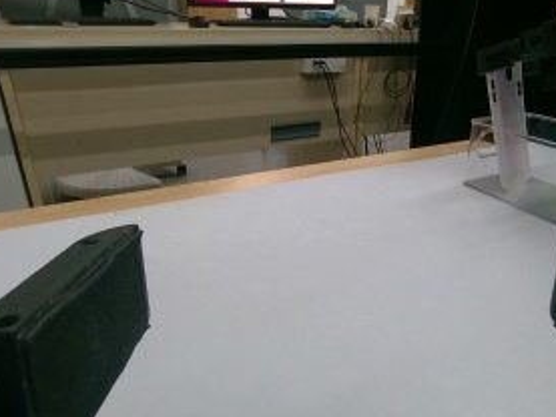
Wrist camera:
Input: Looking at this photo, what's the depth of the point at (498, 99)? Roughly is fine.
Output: The depth is 43cm.
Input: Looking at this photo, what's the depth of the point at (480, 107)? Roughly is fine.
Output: The depth is 144cm.
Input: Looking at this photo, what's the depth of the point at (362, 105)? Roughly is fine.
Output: The depth is 173cm.
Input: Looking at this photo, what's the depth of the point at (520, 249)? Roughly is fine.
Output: The depth is 35cm.
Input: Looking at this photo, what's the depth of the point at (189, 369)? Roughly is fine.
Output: The depth is 23cm.
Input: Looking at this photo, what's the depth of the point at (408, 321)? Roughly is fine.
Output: The depth is 26cm.
